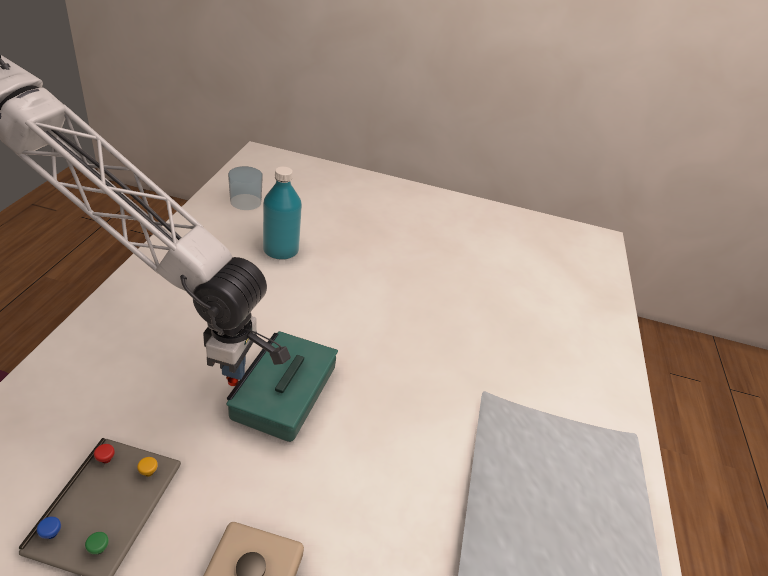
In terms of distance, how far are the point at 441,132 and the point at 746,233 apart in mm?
1374

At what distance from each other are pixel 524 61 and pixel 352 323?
1.456 metres

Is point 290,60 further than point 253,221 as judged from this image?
Yes

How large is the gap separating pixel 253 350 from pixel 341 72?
5.232 ft

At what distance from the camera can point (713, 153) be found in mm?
2298

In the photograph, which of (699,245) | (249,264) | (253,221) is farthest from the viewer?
(699,245)

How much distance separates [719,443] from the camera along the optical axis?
2.280 meters

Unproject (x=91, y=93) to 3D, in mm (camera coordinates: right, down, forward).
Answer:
(-1423, -946, 2801)

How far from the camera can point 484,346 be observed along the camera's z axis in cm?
137.5

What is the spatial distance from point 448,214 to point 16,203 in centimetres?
225.4

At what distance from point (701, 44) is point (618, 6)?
332 millimetres

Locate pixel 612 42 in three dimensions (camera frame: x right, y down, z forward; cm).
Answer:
(85.1, -91.5, 214.6)

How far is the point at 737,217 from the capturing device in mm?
2430

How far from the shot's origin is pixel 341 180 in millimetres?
1886

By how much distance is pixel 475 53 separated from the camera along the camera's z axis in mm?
2281

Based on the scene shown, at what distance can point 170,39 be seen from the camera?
2542mm

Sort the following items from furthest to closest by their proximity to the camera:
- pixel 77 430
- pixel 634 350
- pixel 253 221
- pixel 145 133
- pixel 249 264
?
pixel 145 133 > pixel 253 221 > pixel 634 350 > pixel 77 430 > pixel 249 264

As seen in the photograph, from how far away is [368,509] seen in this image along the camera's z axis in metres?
1.012

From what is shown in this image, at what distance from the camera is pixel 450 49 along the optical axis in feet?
7.527

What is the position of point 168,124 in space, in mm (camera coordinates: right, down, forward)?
(-1049, -796, 2805)

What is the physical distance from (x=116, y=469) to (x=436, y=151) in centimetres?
195.3

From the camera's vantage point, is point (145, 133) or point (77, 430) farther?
point (145, 133)

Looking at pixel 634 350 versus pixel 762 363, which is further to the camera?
pixel 762 363
